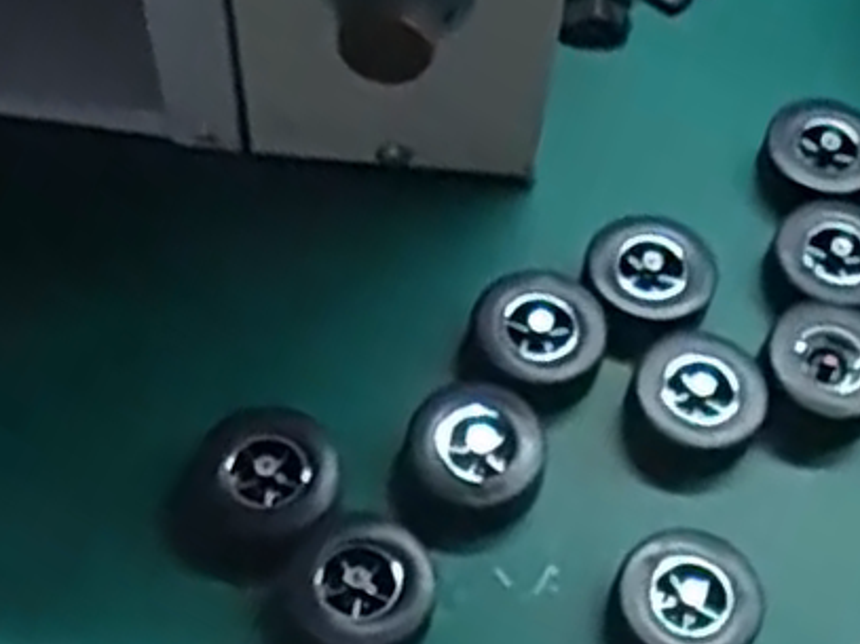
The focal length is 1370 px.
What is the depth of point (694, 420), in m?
0.371
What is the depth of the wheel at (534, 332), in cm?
38.1
